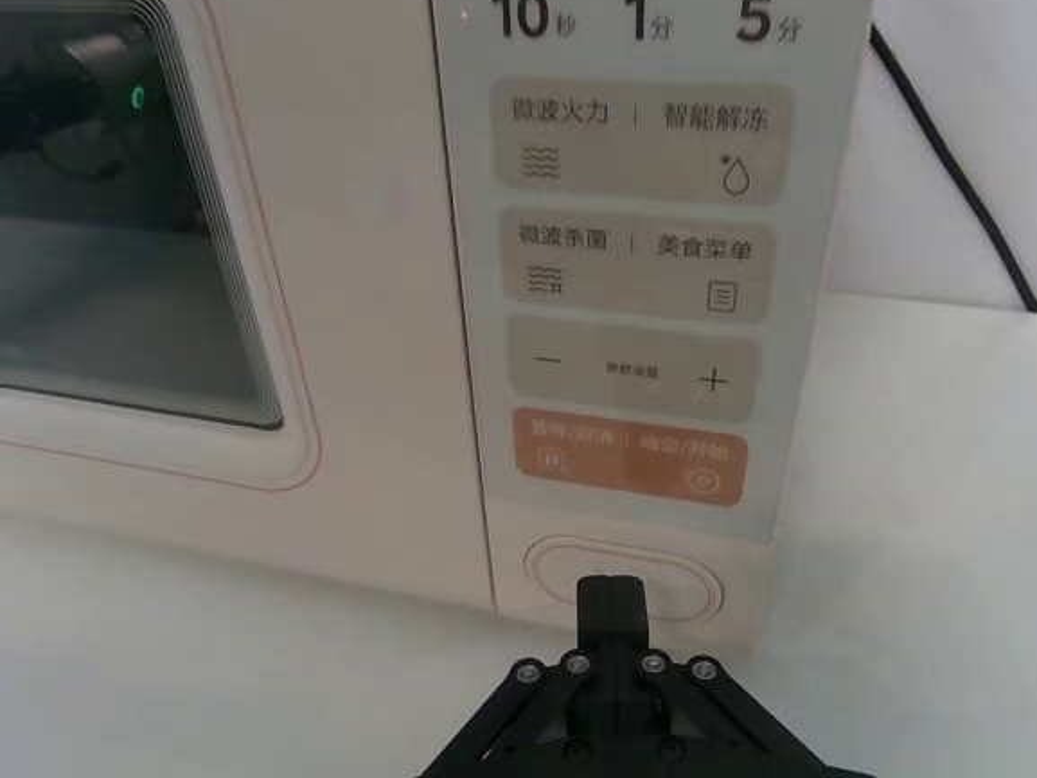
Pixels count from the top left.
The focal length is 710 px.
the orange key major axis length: 2.3 in
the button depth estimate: 7.8 in
